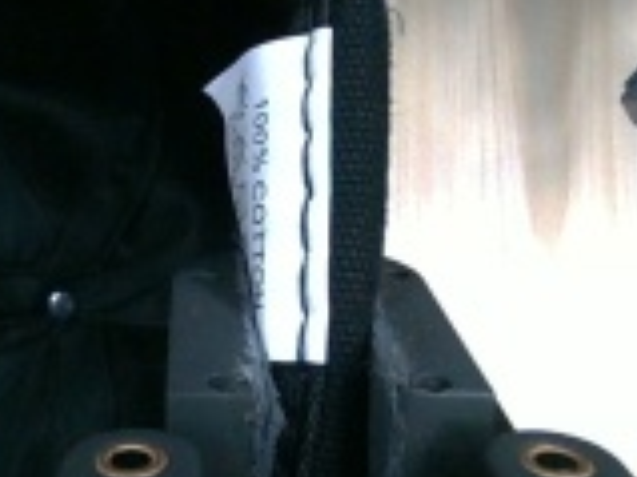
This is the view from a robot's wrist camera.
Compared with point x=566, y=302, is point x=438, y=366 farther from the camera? No.
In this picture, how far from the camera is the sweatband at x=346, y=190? ~9.1 cm.
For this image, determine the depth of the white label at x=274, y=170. ~9.3 cm.
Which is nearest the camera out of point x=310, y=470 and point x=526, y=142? Point x=310, y=470.
